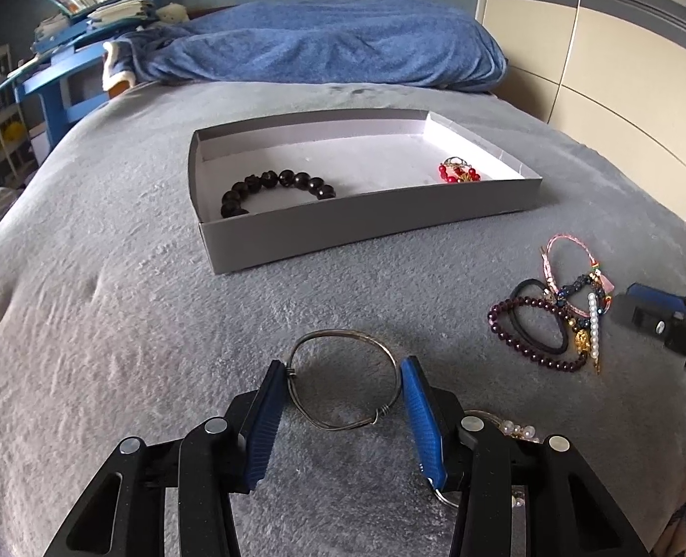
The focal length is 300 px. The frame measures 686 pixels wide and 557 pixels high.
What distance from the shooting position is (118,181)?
24.7 cm

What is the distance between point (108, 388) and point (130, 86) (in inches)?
39.04

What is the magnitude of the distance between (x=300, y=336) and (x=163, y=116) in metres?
0.540

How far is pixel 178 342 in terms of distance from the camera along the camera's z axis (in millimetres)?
131

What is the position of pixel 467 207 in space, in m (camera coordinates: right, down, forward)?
(0.093, -0.054, 0.211)

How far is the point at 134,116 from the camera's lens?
1.457 ft

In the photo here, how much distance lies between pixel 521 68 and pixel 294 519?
78.22 inches

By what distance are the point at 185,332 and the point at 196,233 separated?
85 millimetres

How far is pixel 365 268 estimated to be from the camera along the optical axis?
175mm

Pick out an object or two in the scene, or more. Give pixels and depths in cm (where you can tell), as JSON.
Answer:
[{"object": "silver wire bangle", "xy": [343, 380]}, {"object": "grey bedspread", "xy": [100, 312], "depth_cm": 13.7}, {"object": "black bead bracelet", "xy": [276, 189]}, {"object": "grey tray", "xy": [370, 228], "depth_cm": 18.6}]

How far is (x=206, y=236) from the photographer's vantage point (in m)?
0.140

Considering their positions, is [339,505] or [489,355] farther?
[489,355]

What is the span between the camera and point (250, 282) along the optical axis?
0.532ft

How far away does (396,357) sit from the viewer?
13.5 centimetres

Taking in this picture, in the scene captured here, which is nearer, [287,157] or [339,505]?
[339,505]

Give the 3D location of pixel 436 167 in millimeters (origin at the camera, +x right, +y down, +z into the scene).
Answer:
(97, -115, 291)

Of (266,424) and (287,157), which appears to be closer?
(266,424)

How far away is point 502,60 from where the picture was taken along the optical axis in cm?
78.7
